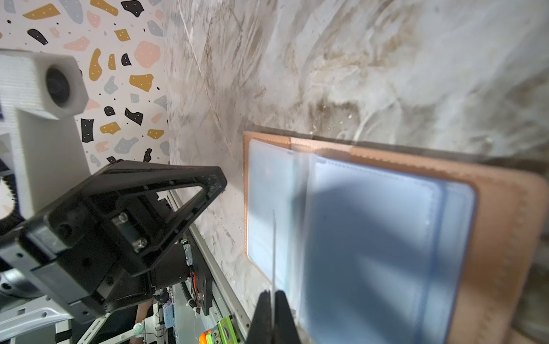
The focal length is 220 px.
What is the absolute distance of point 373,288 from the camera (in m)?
0.089

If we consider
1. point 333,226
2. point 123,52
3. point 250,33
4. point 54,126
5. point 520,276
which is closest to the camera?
point 520,276

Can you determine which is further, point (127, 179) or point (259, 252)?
point (259, 252)

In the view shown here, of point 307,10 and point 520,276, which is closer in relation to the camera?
point 520,276

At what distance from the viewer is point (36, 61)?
0.360ft

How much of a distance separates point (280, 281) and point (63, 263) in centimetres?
12.3

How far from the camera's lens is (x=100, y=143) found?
549mm

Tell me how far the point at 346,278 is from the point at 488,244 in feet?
0.174

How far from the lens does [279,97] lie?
0.489 ft

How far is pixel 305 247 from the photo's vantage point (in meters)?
0.122

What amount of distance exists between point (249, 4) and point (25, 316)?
39.6 cm

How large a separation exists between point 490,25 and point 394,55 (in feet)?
0.088

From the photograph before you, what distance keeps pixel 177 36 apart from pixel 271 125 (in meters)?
0.338

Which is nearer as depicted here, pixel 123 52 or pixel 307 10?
pixel 307 10

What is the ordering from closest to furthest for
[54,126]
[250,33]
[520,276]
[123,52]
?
[520,276] → [54,126] → [250,33] → [123,52]

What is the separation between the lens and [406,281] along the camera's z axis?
79 millimetres

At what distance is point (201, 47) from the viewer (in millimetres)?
281

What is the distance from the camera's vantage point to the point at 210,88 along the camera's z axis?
263mm

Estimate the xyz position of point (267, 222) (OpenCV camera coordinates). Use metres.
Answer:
(-0.005, 0.034, 0.159)

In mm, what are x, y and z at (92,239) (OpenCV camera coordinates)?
(-111, 38, 133)

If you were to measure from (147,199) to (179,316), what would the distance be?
63.1cm

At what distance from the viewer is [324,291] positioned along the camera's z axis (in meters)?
0.112

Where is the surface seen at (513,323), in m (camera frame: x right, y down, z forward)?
(0.068, 0.040, 0.062)
